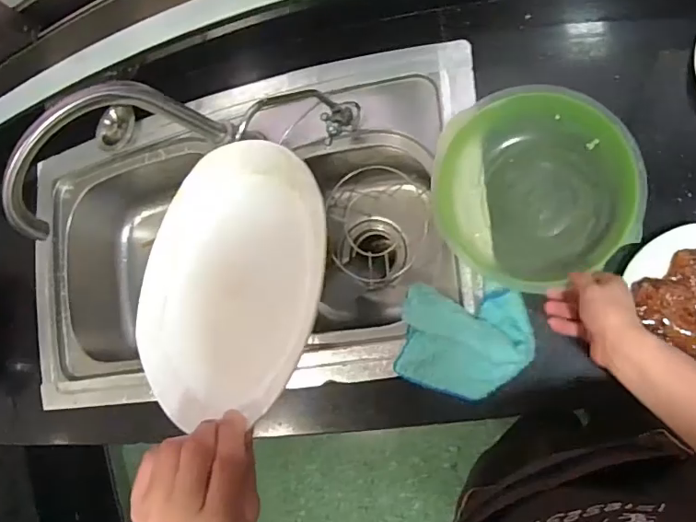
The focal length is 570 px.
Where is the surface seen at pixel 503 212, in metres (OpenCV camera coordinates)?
(0.192, -0.062, 0.686)

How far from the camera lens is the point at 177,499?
30.2 centimetres

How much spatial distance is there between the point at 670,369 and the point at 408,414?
0.391 m

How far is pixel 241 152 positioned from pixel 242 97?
1.445ft

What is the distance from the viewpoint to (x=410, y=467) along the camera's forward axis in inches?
56.76

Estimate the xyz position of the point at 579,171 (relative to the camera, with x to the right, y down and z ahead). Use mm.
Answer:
(282, -117, 659)

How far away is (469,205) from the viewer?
68.6cm

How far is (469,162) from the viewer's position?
2.262ft

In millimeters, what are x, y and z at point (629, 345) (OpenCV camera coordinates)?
(249, 74, 456)

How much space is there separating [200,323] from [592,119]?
0.518m

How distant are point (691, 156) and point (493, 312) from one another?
0.335 meters

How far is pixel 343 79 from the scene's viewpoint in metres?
0.789

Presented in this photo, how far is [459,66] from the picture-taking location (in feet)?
2.363

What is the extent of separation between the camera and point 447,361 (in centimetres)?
66.1

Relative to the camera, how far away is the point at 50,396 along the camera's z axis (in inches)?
35.41

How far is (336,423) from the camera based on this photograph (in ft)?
2.449
